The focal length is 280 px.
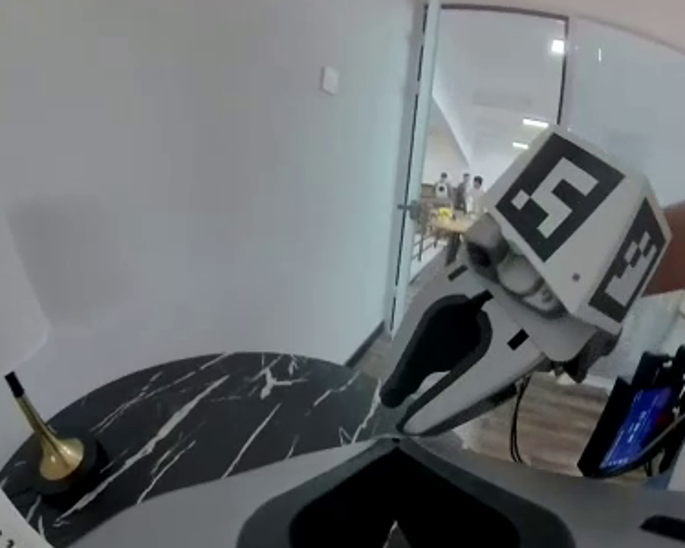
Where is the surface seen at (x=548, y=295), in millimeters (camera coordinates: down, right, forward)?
(9, 102, 114)

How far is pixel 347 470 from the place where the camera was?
0.252 feet

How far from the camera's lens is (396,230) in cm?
169.6

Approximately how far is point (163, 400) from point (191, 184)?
0.45 metres

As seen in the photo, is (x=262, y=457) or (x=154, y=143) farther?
(x=154, y=143)

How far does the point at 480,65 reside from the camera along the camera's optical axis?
5.128ft

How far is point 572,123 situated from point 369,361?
1.80 meters

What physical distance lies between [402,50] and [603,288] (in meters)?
1.69

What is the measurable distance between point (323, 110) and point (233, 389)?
2.929ft

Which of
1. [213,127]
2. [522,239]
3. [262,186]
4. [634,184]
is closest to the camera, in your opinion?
[634,184]

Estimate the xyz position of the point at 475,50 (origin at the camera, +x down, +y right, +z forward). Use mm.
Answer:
(-1612, 855, 1537)

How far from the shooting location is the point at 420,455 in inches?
3.32

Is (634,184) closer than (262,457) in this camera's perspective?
Yes

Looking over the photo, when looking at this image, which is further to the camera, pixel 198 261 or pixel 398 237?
pixel 398 237

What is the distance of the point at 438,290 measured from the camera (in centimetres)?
18.7

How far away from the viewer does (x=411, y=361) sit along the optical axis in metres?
0.18

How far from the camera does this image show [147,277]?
53.9cm

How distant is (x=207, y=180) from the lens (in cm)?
62.2

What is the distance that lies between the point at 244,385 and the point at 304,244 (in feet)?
1.88

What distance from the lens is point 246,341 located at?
2.658 ft

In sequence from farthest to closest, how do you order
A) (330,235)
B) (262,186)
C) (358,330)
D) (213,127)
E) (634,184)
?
1. (358,330)
2. (330,235)
3. (262,186)
4. (213,127)
5. (634,184)

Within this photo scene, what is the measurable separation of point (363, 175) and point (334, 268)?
1.474 ft

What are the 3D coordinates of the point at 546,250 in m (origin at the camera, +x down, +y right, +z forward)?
(-0.013, 0.090, 0.103)
